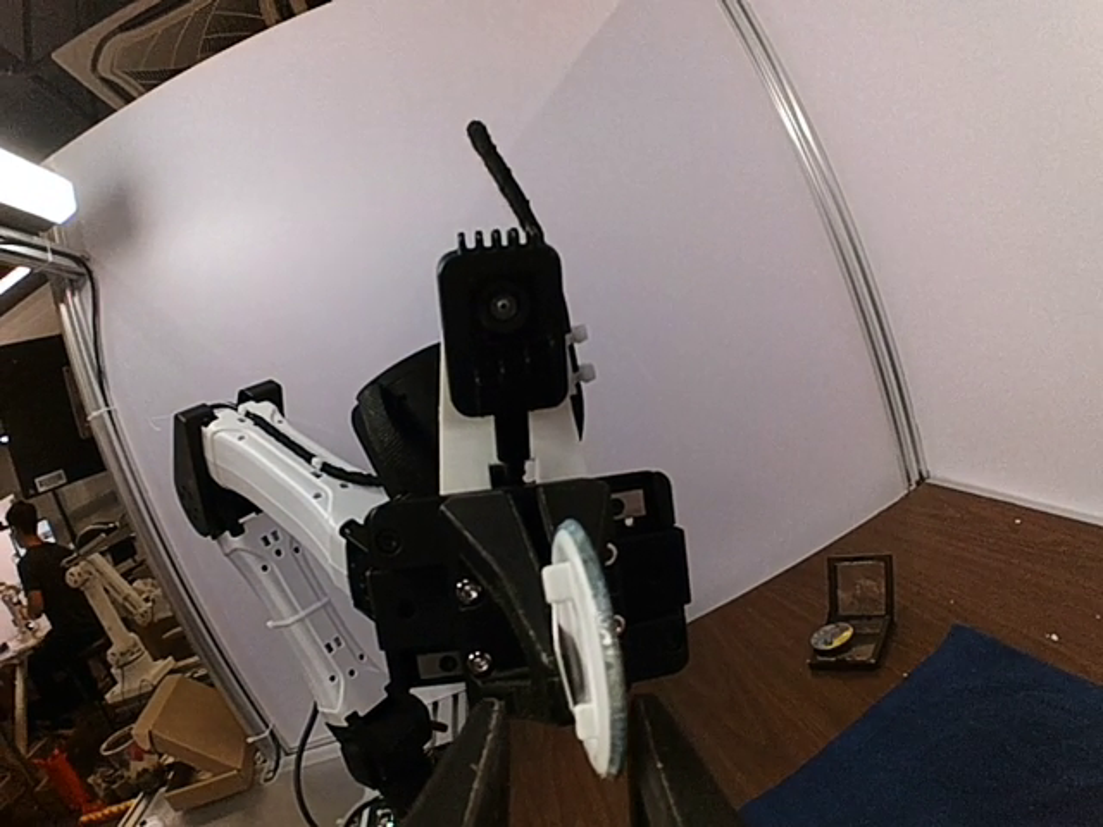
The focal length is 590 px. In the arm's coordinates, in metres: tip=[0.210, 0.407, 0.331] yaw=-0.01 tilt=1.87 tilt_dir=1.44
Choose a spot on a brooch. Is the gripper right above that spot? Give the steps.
Brooch: pixel (590, 662)
Spot straight below the gripper: (569, 722)
Gap right in the picture ≈ 0.010 m
Gap up in the picture ≈ -0.010 m (measured in the arm's xy plane; from this camera angle, the point appears above the landing spot)
Picture right, in the arm's axes = (cos(yaw), sin(yaw)) = (cos(-0.01), sin(-0.01)) = (1.000, -0.010)
Picture up, in the arm's axes = (-sin(yaw), cos(yaw)) = (0.010, 1.000)
Move = gap right * picture right + gap up * picture up = 0.010 * (1.000, -0.010) + (-0.010) * (0.010, 1.000) = (0.010, -0.010) m
Target = tip + move = (0.210, 0.407) + (0.010, -0.010) = (0.220, 0.397) m
Length of the move = sqrt(0.010^2 + (-0.010)^2) = 0.014 m
Lined up (within 0.02 m)? 0.014 < 0.02, so yes
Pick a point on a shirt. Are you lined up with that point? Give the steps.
Shirt: pixel (983, 743)
Spot straight below the gripper: (569, 722)
Gap right in the picture ≈ 0.205 m
Gap up in the picture ≈ 0.195 m (measured in the arm's xy plane; from this camera angle, the point appears below the landing spot)
Picture right, in the arm's axes = (cos(yaw), sin(yaw)) = (cos(-0.01), sin(-0.01)) = (1.000, -0.010)
Picture up, in the arm's axes = (-sin(yaw), cos(yaw)) = (0.010, 1.000)
Move = gap right * picture right + gap up * picture up = 0.205 * (1.000, -0.010) + 0.195 * (0.010, 1.000) = (0.207, 0.193) m
Target = tip + move = (0.210, 0.407) + (0.207, 0.193) = (0.417, 0.600) m
Length of the move = sqrt(0.207^2 + 0.193^2) = 0.283 m
Lined up (within 0.02 m)? 0.283 >= 0.02, so no
